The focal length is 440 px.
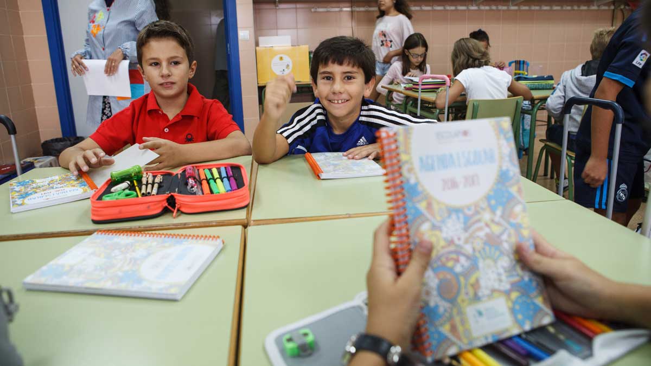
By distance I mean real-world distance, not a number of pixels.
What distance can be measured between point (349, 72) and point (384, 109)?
0.20 meters

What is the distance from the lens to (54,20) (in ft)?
12.6

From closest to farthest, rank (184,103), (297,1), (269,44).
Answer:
(184,103) → (269,44) → (297,1)

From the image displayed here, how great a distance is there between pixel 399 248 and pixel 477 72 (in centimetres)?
312

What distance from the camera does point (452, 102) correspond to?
341 cm

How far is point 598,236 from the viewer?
2.81 feet

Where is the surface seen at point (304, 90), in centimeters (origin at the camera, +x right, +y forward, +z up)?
(-25, 509, 107)

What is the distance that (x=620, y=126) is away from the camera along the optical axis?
150cm

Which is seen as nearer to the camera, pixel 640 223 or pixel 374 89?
pixel 640 223

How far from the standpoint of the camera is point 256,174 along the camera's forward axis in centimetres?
140

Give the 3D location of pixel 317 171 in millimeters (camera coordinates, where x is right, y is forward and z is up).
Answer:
(-25, 1318, 36)

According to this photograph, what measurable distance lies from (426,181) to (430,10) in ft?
18.7

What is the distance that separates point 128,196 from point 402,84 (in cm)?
361

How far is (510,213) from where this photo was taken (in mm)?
534

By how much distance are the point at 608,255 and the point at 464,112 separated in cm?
339

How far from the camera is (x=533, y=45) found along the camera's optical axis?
6.03m

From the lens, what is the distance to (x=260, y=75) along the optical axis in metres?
4.37

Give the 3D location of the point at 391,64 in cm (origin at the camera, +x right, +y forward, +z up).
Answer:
(74, 483, 131)

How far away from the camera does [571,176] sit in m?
2.30

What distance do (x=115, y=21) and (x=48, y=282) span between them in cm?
249

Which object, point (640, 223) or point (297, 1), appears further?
point (297, 1)

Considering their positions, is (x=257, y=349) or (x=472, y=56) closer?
(x=257, y=349)

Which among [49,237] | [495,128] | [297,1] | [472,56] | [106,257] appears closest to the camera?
[495,128]
